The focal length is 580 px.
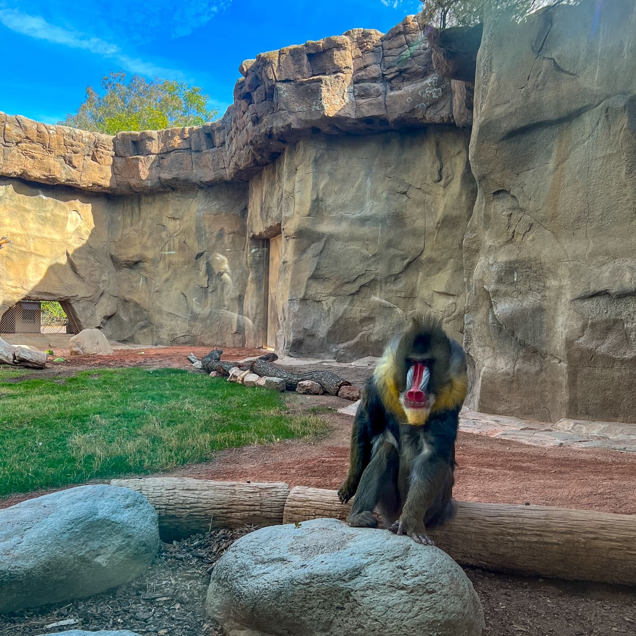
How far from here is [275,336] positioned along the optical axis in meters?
18.3

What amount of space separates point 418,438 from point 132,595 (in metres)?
1.93

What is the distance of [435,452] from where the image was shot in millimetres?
3418

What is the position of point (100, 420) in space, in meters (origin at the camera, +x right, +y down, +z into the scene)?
(-2.78, 1.31, 7.43)

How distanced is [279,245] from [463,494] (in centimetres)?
1402

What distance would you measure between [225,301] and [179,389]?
10.6 metres

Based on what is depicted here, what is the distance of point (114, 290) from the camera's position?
21.5 meters

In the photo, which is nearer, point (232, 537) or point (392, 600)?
point (392, 600)

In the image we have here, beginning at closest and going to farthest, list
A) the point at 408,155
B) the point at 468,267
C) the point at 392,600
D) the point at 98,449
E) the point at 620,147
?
the point at 392,600 → the point at 98,449 → the point at 620,147 → the point at 468,267 → the point at 408,155

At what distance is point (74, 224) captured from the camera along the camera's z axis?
67.3ft

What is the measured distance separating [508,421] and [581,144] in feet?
12.8

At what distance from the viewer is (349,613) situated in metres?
2.85

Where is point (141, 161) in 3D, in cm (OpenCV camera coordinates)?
(-609, -538, 2002)

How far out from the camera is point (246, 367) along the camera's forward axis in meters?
12.1

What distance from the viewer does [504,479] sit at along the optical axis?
535 centimetres

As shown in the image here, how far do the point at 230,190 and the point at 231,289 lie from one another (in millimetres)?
3463

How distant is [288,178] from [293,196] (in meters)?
0.63

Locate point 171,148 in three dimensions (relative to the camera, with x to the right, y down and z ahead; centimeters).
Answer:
(-500, -580, 1984)

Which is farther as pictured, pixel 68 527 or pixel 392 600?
pixel 68 527

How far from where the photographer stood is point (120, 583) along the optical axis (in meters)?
3.51

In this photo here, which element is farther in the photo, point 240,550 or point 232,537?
point 232,537

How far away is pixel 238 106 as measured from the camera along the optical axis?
17109mm

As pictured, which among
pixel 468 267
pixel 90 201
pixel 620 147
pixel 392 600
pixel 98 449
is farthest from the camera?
pixel 90 201
